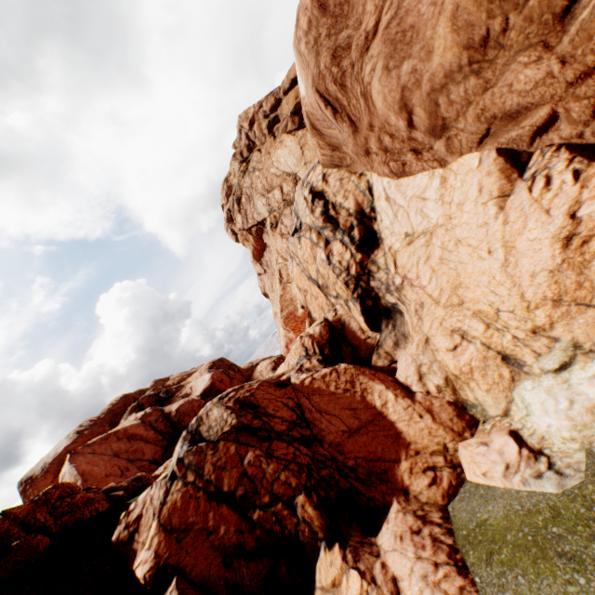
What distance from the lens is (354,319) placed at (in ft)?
44.3

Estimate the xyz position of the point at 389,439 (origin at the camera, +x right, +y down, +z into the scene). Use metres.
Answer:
(2.54, 3.94, 8.26)

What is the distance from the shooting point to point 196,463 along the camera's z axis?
8695 millimetres

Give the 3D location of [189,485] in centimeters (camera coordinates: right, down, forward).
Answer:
(-307, 534, 845)

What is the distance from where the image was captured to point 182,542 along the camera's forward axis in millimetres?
7676

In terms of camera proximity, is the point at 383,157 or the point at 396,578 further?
the point at 383,157

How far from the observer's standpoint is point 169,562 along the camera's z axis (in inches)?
293

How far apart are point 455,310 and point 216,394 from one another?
49630 millimetres

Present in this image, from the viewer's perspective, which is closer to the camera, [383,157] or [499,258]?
[499,258]

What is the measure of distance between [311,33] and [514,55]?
7.41 metres

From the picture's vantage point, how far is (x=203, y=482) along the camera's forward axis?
27.4 ft

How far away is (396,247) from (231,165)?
3154 cm

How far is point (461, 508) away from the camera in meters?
6.12

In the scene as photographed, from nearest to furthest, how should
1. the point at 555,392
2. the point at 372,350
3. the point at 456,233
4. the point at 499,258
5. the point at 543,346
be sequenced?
the point at 555,392
the point at 543,346
the point at 499,258
the point at 456,233
the point at 372,350

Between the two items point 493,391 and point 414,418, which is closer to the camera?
point 493,391

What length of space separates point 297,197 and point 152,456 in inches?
1635

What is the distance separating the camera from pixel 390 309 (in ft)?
39.7

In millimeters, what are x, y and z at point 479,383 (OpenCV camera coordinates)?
(4754, 2249, 7781)

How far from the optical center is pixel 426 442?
304 inches

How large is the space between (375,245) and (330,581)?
10684 millimetres

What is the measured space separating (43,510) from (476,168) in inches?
689

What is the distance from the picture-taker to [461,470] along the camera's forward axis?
22.5ft

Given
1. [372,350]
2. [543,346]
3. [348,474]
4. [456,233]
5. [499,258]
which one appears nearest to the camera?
[543,346]
